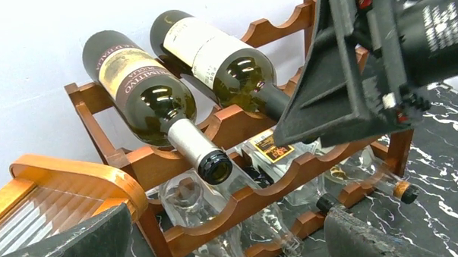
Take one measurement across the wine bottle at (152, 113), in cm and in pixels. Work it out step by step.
Physical span ≈ 7.0 cm
Edge pixels: (133, 133), (182, 83)
Apparent span = √((182 − 133)² + (133 − 83)²) = 70 px
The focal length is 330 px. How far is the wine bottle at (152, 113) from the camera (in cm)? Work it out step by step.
Depth = focal length × physical span / apparent span = 330 × 7.0 / 70 = 33.0 cm
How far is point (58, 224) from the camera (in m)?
0.200
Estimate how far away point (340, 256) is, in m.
0.128
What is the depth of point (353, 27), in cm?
20.1
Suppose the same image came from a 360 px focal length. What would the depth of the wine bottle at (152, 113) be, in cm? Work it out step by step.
Depth = focal length × physical span / apparent span = 360 × 7.0 / 70 = 36.0 cm
